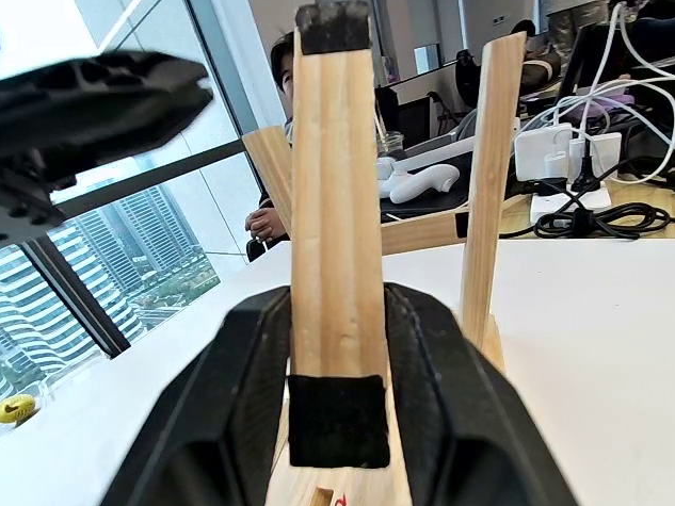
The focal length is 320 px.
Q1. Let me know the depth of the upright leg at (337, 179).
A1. 10.8cm.

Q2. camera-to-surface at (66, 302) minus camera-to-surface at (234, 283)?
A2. 59.5cm.

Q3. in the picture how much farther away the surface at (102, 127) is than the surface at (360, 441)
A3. 2.8cm.

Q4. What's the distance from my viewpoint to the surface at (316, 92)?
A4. 11.5cm.

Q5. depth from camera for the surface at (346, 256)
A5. 10.0cm.

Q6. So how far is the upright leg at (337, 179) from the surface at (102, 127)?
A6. 8.4cm.

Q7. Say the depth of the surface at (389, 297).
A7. 9.2cm.

